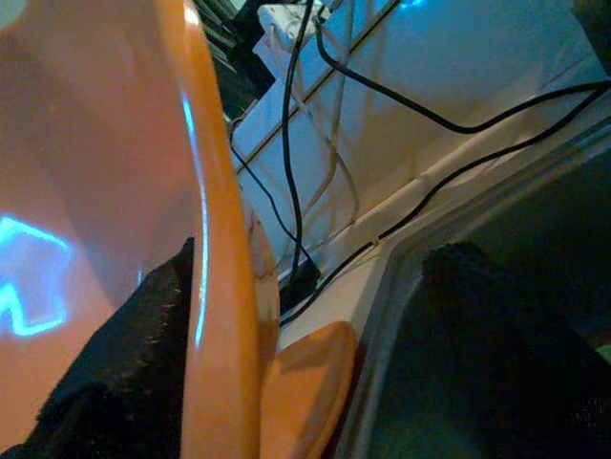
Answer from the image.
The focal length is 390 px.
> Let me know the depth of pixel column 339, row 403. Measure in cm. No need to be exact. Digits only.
26
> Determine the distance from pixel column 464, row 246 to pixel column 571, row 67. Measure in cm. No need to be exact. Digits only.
36
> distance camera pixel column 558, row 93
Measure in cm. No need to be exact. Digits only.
35
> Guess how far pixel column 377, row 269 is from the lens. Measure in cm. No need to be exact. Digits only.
43
